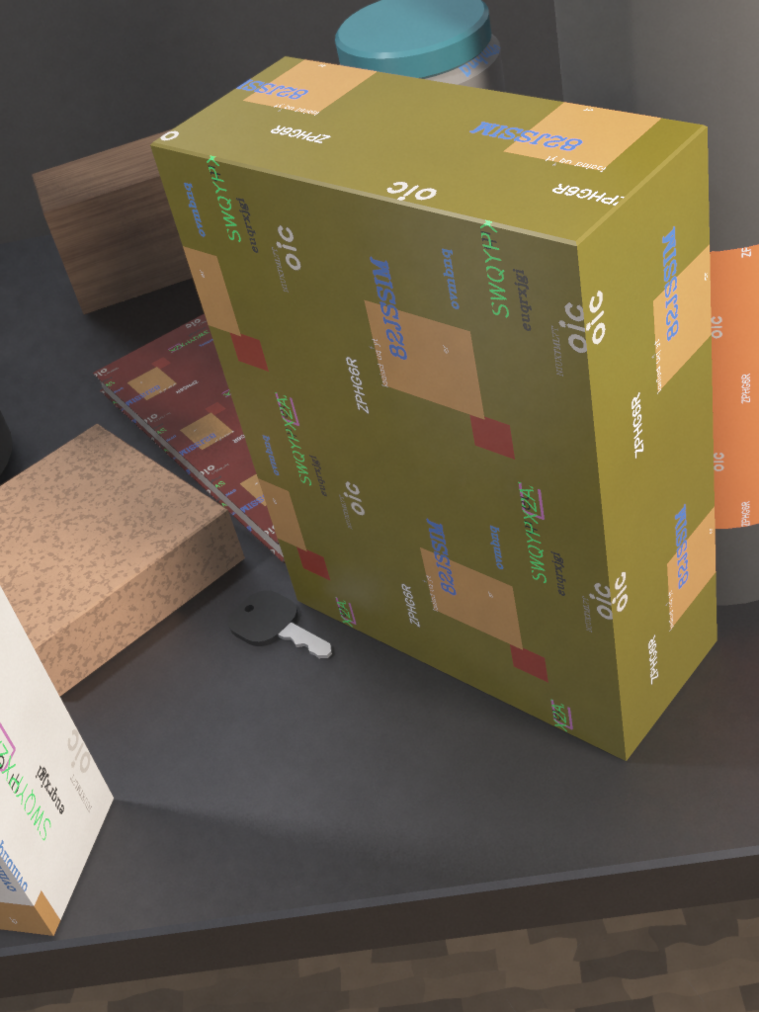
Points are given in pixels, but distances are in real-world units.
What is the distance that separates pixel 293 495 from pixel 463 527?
3.36 inches

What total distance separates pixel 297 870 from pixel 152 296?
400mm

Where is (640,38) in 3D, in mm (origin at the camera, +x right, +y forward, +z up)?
(71, 355, 128)

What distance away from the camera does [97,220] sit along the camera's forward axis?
0.709 meters

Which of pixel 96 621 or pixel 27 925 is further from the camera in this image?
pixel 96 621

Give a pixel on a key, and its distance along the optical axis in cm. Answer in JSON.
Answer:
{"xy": [273, 624], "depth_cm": 52.4}

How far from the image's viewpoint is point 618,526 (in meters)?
0.382

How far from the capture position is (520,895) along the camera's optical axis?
1.395 ft

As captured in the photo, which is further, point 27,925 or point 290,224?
point 27,925

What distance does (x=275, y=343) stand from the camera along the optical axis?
0.426 meters

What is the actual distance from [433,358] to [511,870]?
0.560 ft

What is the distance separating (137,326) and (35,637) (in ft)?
0.863

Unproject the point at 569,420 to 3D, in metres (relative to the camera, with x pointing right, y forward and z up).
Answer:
(0.052, 0.355, 0.023)

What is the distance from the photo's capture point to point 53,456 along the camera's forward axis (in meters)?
0.591

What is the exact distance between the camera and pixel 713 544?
1.460 ft

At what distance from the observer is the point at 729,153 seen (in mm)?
370

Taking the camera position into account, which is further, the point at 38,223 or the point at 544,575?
the point at 38,223

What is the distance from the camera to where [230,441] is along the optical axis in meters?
0.605
